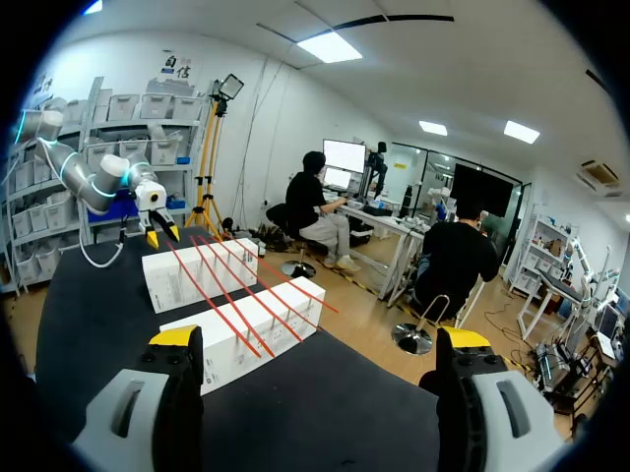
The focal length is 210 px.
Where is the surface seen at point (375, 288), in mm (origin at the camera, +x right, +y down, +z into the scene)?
(592, 516, 2133)

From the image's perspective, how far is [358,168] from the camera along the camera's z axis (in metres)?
2.323

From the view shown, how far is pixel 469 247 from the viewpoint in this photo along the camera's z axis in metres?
0.966

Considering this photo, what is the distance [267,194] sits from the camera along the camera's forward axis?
300.8 cm

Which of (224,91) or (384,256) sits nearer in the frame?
(224,91)

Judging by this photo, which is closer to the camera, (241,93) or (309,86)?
(241,93)

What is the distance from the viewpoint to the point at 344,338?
1.358 m

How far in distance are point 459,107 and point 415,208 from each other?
10.829 feet

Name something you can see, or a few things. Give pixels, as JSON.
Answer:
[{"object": "blocks", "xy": [237, 339]}]

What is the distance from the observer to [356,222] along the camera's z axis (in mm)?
3385

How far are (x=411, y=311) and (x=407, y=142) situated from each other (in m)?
5.004

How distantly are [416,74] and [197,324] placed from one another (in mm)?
3070

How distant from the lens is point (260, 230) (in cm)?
277.8

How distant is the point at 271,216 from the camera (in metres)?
1.863

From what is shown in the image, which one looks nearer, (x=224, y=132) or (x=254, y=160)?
(x=224, y=132)

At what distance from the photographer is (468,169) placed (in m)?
1.480

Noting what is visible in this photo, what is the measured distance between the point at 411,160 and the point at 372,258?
3621 millimetres

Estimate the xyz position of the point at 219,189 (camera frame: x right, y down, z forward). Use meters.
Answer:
(-1.301, -0.659, 2.391)
